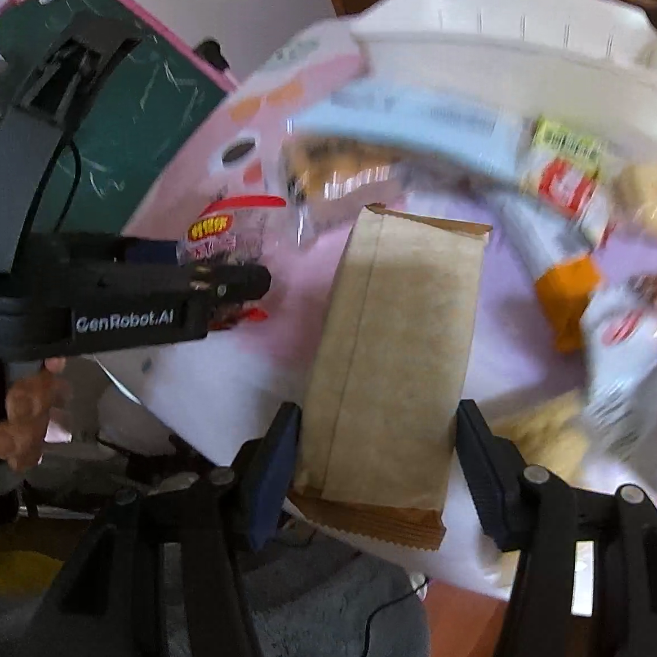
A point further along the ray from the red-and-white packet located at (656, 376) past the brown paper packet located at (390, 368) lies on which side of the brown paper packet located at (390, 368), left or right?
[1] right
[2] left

2

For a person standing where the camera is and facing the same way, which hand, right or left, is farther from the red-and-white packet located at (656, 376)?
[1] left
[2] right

1

